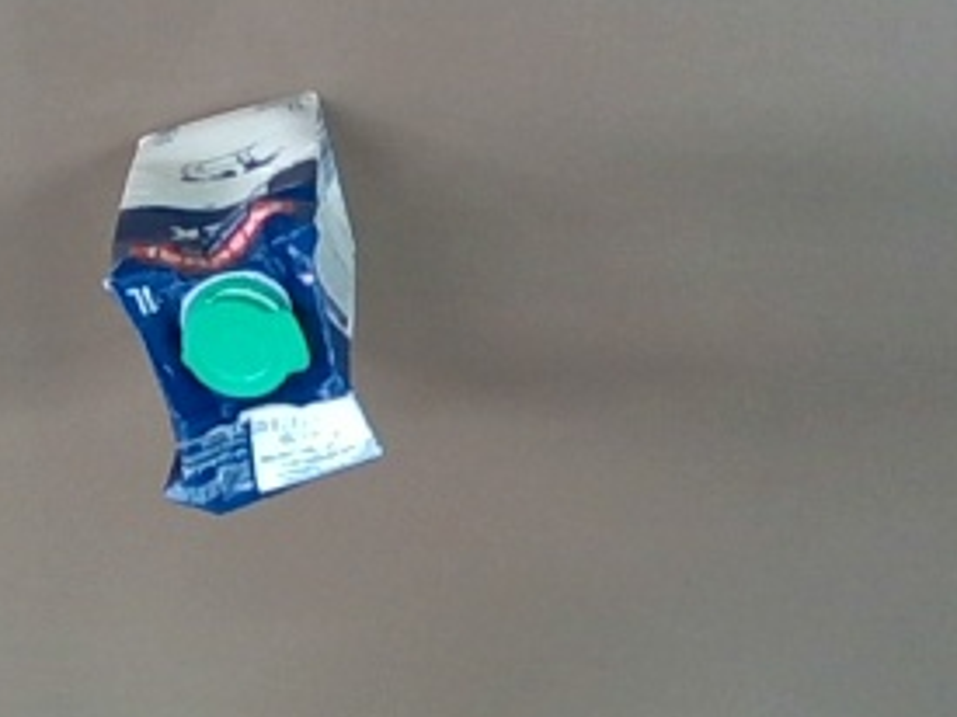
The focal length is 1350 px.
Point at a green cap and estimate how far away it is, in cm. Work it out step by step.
Location: (241, 342)
Opposite edges: (214, 276), (264, 395)
Apparent span = sqrt((264 - 214)**2 + (395 - 276)**2) = 129 px
True span ~ 3.5 cm
Depth = focal length * true span / apparent span = 1350 * 3.5 / 129 = 36.6 cm
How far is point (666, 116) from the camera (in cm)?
54.8
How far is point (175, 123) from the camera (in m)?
0.544
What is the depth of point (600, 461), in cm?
59.6
